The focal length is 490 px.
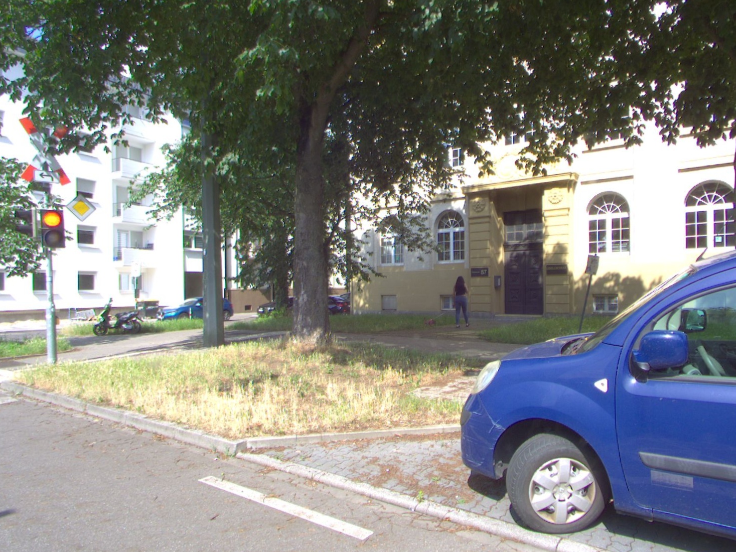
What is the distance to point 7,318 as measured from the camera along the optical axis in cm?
2844

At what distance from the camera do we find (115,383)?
280 inches

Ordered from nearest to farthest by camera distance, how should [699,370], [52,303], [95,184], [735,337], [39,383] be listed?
[735,337] → [699,370] → [39,383] → [52,303] → [95,184]

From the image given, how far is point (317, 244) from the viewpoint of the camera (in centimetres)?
1001

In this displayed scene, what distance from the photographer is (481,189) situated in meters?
20.3

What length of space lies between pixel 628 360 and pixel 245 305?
3783 cm

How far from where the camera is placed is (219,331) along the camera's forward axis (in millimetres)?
12152

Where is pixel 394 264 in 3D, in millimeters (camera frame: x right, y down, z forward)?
(1348, -553, 24220)

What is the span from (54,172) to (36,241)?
443cm

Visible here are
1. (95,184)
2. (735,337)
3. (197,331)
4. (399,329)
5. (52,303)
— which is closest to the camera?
(735,337)

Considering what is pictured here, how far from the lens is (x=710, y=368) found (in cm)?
255

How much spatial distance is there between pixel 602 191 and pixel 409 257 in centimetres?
888

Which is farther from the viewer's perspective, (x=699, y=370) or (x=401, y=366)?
(x=401, y=366)

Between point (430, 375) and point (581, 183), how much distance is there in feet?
46.0

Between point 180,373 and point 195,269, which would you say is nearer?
point 180,373

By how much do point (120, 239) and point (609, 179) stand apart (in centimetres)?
3305

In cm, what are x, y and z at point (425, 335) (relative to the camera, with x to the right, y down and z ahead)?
(160, 157, 1343)

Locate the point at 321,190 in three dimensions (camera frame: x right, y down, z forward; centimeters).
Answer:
(-94, -168, 1012)

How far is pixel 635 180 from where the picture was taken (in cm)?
1723

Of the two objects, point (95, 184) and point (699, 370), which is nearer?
point (699, 370)

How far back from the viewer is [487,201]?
2032cm

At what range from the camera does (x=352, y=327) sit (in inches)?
631

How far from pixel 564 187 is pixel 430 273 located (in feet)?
22.6
